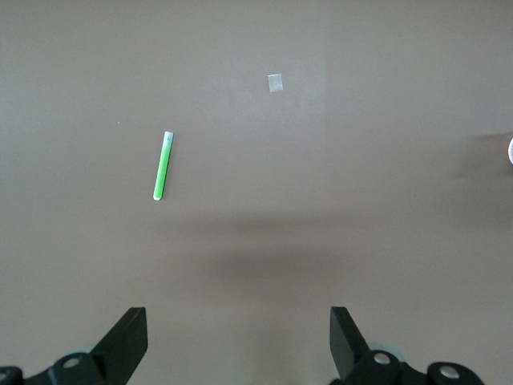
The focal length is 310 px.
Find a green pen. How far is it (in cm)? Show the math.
Position in the image: (168, 135)
Opposite edges: (156, 200), (169, 131)
Span in the image = sqrt((169 - 156)^2 + (200 - 131)^2) = 70 px
Real span: about 13.3 cm
Distance from the camera = focal length * real span / span in the image = 310 * 13.3 / 70 = 58.9 cm
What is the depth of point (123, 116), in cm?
57.9
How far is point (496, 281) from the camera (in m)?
0.603
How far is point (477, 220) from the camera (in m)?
0.585
